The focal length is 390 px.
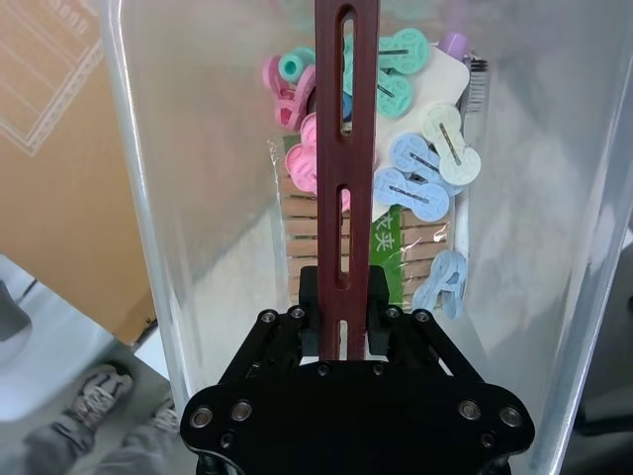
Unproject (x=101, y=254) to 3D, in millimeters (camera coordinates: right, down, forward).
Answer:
(-257, 20, 466)

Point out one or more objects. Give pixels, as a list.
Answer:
- green label (383, 238)
- basket (199, 178)

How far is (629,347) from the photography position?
1132 mm

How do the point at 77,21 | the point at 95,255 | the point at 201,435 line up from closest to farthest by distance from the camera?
the point at 201,435
the point at 77,21
the point at 95,255

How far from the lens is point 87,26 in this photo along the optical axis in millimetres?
383

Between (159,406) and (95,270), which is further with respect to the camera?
(159,406)

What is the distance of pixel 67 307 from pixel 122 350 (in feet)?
1.531

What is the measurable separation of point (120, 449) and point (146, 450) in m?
0.076

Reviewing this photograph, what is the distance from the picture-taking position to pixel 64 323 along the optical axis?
2.423ft

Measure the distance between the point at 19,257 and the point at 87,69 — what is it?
24.5 centimetres

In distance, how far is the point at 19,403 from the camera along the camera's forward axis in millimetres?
803

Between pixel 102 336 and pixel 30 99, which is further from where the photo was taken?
pixel 102 336

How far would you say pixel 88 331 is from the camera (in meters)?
0.787

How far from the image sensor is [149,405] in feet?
3.820

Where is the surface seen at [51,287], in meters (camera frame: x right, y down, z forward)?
(-0.327, 0.062, 0.480)

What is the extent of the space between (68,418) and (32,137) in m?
0.958

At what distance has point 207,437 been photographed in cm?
10.4

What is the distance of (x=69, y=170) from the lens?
43.3cm
